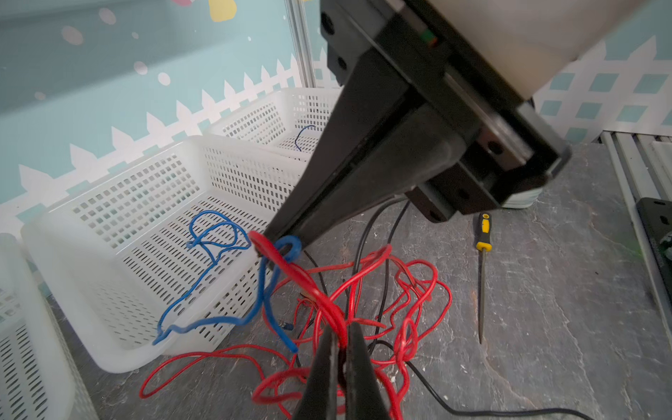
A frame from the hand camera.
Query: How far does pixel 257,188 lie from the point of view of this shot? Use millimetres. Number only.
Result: 408
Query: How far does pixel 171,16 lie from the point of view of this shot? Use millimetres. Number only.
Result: 440
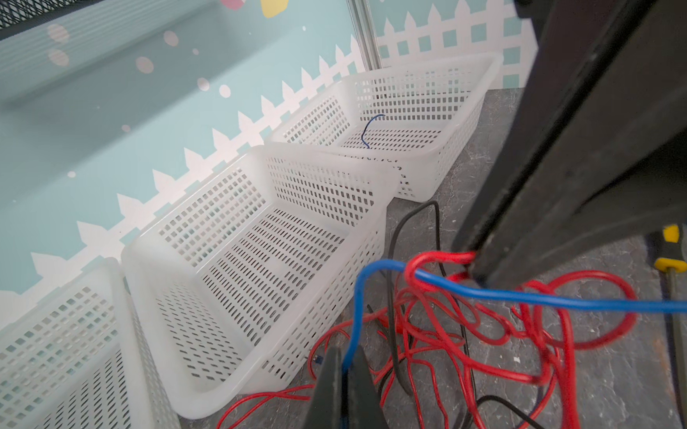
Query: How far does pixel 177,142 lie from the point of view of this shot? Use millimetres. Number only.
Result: 452
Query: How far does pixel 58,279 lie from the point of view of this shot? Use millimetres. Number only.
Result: 383
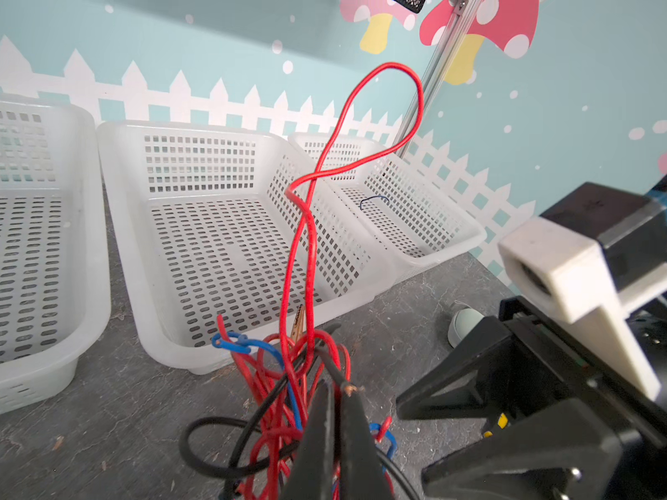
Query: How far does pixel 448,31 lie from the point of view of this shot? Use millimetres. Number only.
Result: 642
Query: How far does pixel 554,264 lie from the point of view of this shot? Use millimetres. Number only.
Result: 104
